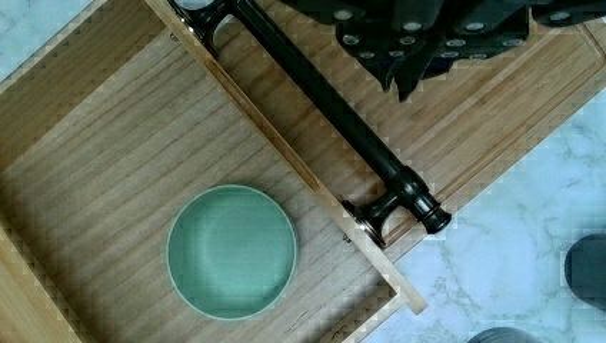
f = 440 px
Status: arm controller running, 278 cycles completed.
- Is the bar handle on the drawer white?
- No, it's black.
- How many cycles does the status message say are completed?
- The status message says 278 cycles are completed.
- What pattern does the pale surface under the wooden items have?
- It has a marble-like pattern with grey veins.
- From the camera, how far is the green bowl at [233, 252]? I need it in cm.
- Looking through the camera, the green bowl at [233, 252] is about 41.9 cm away.
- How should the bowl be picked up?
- Grip it gently by the rim and keep it level while lifting it clear of the drawer's sides.
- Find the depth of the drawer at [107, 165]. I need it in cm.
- The drawer at [107, 165] has a depth from the camera of 44.6 cm.
